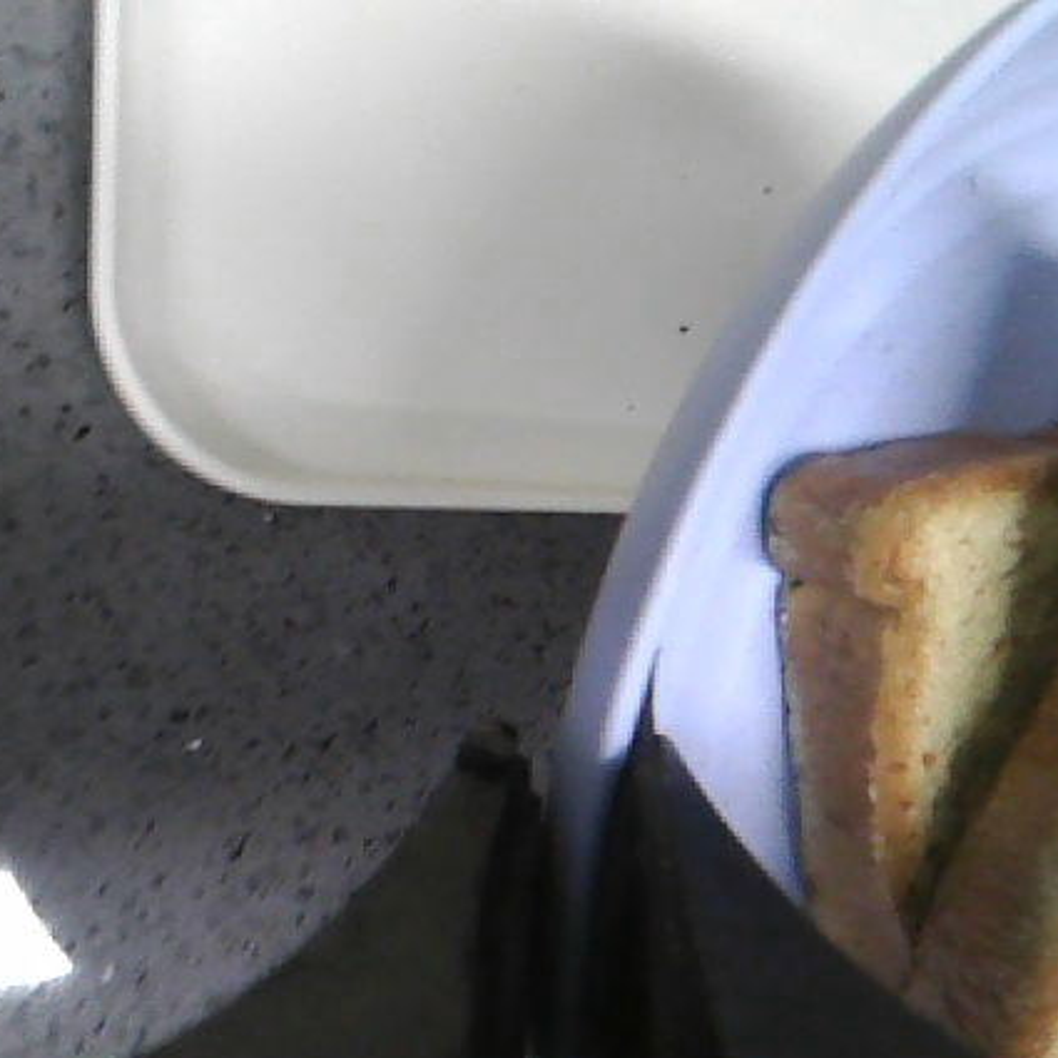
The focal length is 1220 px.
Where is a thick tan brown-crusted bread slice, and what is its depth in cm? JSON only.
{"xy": [932, 553], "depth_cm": 13.5}
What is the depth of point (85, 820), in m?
0.202
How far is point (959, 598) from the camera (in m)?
0.138
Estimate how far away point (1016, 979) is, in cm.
13.7
